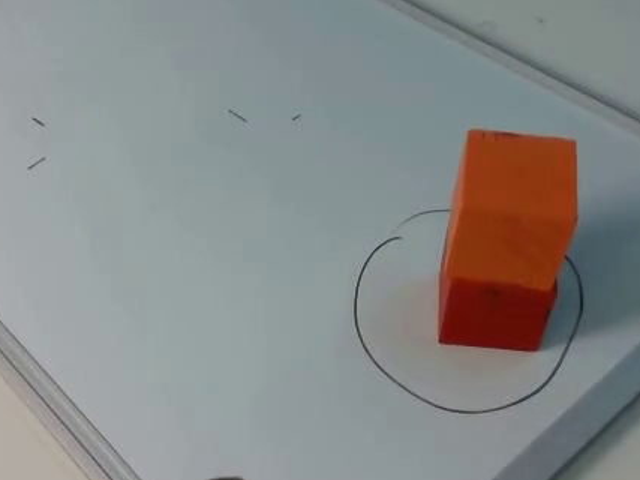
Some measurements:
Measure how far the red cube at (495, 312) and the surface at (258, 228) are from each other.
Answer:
Around 15.4 cm
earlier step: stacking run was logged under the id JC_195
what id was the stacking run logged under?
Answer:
JC_195
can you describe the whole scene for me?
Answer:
a pale whiteboard with a grey frame lies on a light surface, with a few short dark marks drawn on it. toward the right, an orange block sits on top of a red one, inside a thin hand-drawn loop. the lower edge of the view has a small dark bit of something just peeking in.
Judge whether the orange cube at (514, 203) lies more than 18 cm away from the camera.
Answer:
Yes
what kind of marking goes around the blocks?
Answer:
a thin dark hand-drawn circle
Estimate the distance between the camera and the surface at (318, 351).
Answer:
Around 47.9 cm
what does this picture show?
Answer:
an orange block stacked on a red block, sitting inside a hand-drawn circle on a whiteboard.
